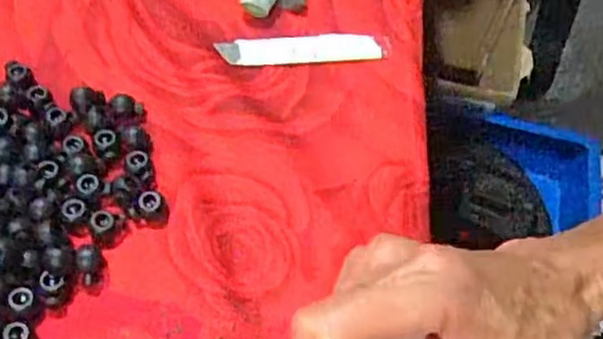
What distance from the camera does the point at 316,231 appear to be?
34.9 cm

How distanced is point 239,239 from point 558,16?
791 millimetres

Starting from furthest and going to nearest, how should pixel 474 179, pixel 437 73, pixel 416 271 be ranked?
1. pixel 437 73
2. pixel 474 179
3. pixel 416 271

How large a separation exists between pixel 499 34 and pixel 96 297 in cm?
76.0

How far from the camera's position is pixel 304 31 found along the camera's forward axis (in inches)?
16.86

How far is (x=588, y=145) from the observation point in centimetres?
74.3

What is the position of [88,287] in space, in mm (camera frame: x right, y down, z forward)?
(-105, 58, 318)

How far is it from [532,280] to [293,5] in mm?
261

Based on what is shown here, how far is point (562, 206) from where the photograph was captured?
0.733 m

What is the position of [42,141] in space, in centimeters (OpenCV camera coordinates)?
(-13.9, -1.5, 34.5)

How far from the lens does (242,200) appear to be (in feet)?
1.153

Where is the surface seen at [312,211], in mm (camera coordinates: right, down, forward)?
(6, 22, 355)

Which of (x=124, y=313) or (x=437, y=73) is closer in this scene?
(x=124, y=313)

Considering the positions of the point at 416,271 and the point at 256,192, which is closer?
the point at 416,271

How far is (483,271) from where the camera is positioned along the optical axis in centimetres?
22.7

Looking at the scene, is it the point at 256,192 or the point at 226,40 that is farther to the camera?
the point at 226,40

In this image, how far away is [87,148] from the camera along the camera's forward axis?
347 millimetres

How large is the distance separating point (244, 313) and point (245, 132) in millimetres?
106

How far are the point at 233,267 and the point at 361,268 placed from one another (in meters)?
0.110

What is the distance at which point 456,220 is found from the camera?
2.356ft

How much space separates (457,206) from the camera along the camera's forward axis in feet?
2.376

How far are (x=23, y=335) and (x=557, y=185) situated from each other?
602mm

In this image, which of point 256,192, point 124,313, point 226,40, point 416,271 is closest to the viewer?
point 416,271
